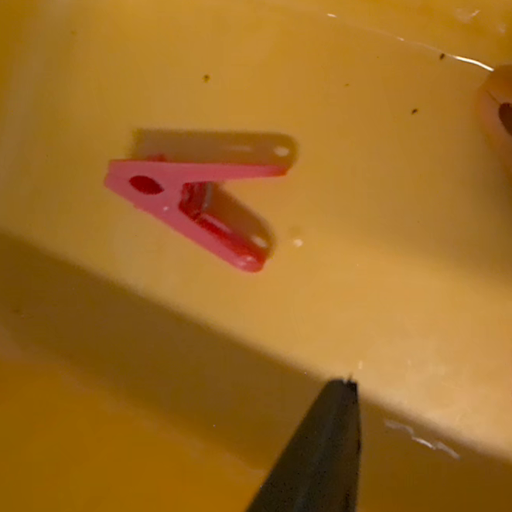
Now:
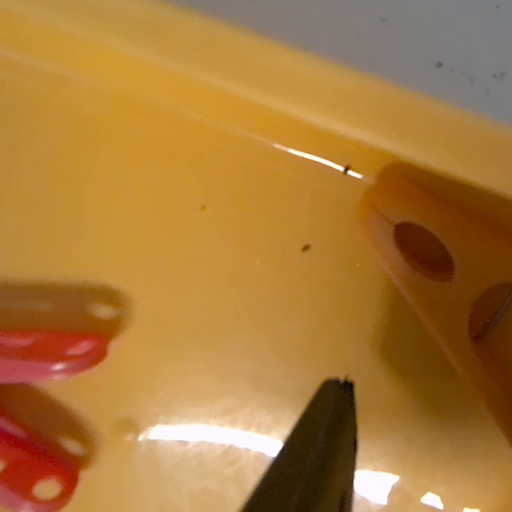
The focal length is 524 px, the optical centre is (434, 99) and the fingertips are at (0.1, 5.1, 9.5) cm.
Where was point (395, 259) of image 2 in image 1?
[497, 126]
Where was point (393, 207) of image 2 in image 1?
[499, 92]
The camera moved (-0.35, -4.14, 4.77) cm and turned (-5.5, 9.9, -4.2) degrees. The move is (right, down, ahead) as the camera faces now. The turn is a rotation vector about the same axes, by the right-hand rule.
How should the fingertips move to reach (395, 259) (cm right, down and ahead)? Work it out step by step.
In image 1: (497, 126)
Lens distortion: small
With the camera's turn undone = (497, 126) rotated by (5.5, -9.9, 4.2) degrees = (406, 77)
Parallax in y = 77 - 259 = -182 px
Pixels from centre = 77 - 99 = -22 px
Depth = (focal length * move down - pixels from centre * move ahead) / parallax = (524 * (-4.14) - (-22) * 4.77) / (-182) = (-2169.36 - (-104.94)) / (-182) = -2064.42 / (-182) = 11.3 cm
Right of the camera: about -0.8 cm
Down from the camera: about 3.2 cm
From the fingertips = (right, down, depth) - fingertips = (-0.8, 3.2, 11.3) - (0.1, 5.1, 9.5) = (-0.9, -1.9, 1.8) cm
Between the fingers? no
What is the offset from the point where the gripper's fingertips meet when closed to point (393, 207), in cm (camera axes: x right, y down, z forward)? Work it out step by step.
In image 1: (499, 92)
Lens distortion: small
With the camera's turn undone = (499, 92) rotated by (5.5, -9.9, 4.2) degrees = (410, 43)
Parallax in y = 43 - 207 = -164 px
Pixels from centre = 43 - 99 = -56 px
Depth = (focal length * move down - pixels from centre * move ahead) / parallax = (524 * (-4.14) - (-56) * 4.77) / (-164) = (-2169.36 - (-267.12)) / (-164) = -1902.24 / (-164) = 11.6 cm
Right of the camera: about -0.9 cm
Down from the camera: about 2.2 cm
From the fingertips = (right, down, depth) - fingertips = (-0.9, 2.2, 11.6) - (0.1, 5.1, 9.5) = (-1.0, -2.9, 2.1) cm
Between the fingers? no
